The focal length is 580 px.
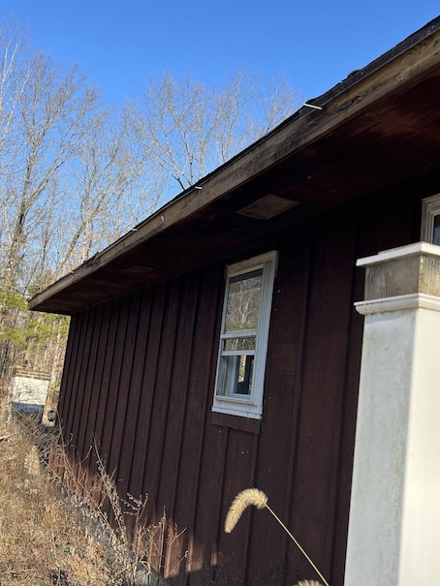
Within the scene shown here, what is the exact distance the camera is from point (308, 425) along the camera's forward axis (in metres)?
3.38

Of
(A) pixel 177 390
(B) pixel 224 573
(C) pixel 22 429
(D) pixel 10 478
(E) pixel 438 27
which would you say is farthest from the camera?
(C) pixel 22 429

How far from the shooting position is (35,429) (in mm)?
10452

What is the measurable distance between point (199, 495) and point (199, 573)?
0.55m

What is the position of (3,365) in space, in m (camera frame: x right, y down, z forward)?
(-8.86, 2.98, 23.22)

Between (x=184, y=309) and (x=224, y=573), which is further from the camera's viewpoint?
(x=184, y=309)

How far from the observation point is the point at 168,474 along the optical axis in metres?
5.14

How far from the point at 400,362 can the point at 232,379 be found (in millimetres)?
3249

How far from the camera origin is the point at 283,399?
367 cm

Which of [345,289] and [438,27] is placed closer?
[438,27]

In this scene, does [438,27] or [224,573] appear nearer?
[438,27]

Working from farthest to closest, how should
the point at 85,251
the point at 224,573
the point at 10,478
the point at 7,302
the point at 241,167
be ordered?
1. the point at 85,251
2. the point at 7,302
3. the point at 10,478
4. the point at 224,573
5. the point at 241,167

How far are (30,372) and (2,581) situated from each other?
765 inches

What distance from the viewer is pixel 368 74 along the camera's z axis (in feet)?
7.01

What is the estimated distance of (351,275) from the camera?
10.9 feet

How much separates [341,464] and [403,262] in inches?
78.8

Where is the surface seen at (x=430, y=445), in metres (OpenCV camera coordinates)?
(0.44, 0.32, 1.24)

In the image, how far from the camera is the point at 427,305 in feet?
4.14

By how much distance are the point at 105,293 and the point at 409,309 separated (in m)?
6.58

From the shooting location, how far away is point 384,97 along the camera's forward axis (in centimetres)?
210

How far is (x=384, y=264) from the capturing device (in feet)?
4.49

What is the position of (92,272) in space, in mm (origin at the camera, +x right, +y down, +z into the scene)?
(-1330, -211, 5992)

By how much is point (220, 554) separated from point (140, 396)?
8.23ft
